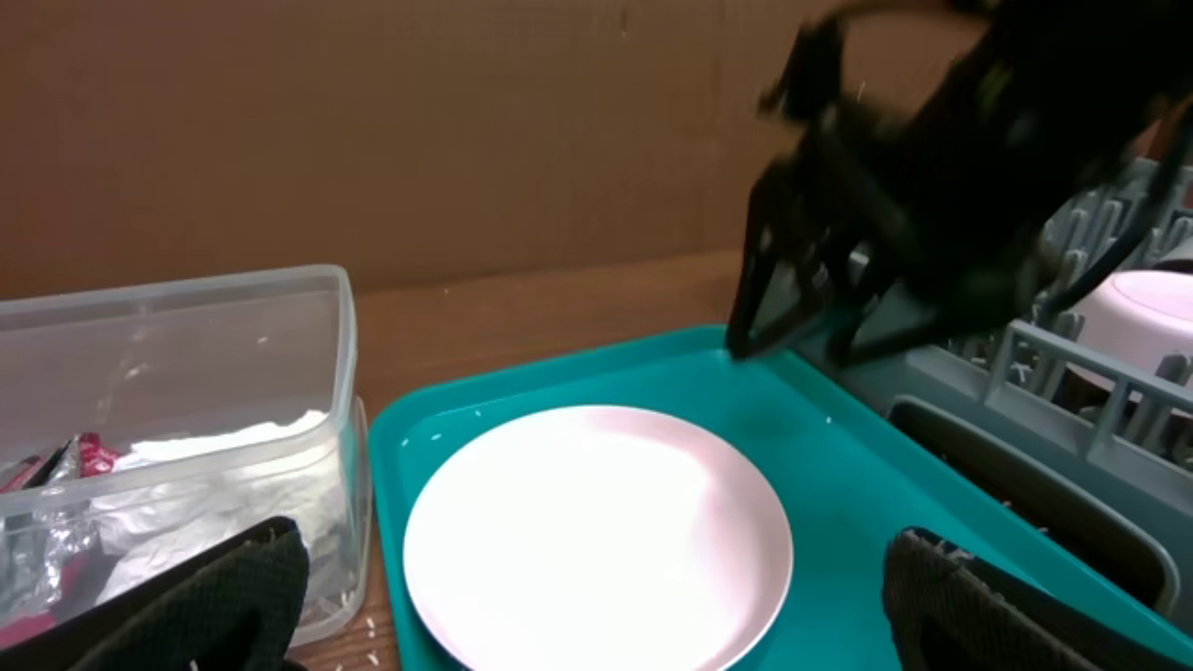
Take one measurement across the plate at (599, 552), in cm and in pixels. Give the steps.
Actual size ≈ 18.5 cm
Opposite edges: (405, 538), (791, 538)
Apparent size = 791 - 405 = 386 px
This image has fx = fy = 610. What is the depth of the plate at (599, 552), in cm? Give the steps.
Distance = focal length × actual size / apparent size = 610 × 18.5 / 386 = 29.2 cm
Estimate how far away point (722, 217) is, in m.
0.662
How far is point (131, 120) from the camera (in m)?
0.468
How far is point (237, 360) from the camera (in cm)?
36.9
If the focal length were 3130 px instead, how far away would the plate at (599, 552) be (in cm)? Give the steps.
Distance = focal length × actual size / apparent size = 3130 × 18.5 / 386 = 150.0 cm
